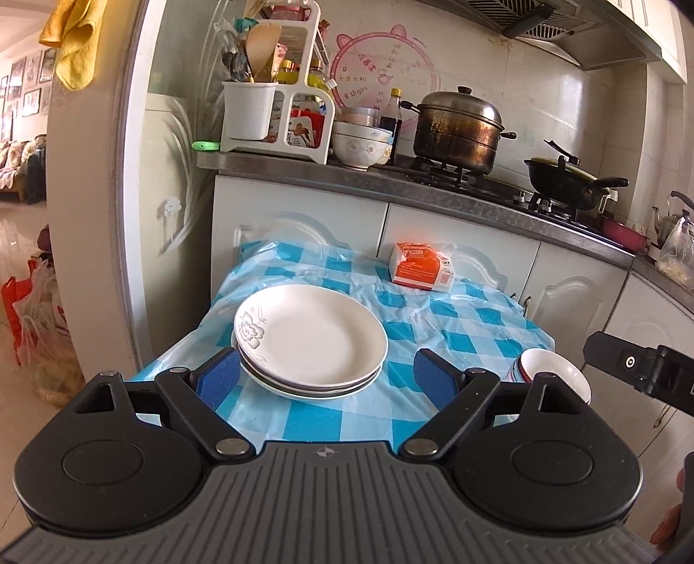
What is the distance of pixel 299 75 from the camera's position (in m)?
0.582

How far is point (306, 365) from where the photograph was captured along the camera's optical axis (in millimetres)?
339

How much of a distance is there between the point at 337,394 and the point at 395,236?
1.606 feet

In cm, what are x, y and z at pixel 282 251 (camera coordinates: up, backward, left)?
(4.8, -66.0, 10.2)

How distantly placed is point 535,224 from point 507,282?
0.564 ft

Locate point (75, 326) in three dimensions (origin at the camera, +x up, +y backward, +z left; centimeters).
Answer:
(-11.4, -54.0, 56.7)

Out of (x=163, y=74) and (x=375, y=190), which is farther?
(x=375, y=190)

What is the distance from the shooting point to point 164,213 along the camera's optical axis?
1.924 feet

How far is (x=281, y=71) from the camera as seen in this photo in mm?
580

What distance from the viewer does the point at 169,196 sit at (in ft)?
1.943

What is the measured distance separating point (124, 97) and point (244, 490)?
1.765ft

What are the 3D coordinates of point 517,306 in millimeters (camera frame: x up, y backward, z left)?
(-70, -633, -414)

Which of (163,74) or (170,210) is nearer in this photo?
(163,74)

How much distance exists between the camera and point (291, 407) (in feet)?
0.973

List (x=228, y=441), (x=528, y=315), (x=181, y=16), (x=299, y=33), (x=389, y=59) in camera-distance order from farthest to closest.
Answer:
(x=389, y=59) > (x=528, y=315) > (x=299, y=33) > (x=181, y=16) > (x=228, y=441)

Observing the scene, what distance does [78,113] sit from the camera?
1.205ft

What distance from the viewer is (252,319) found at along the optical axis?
0.376m

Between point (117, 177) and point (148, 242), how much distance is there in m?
0.161

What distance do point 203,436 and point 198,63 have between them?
0.722 meters

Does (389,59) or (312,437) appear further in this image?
(389,59)

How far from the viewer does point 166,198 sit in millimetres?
586

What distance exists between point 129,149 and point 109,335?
376 millimetres

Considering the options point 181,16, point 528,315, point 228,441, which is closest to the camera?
point 228,441
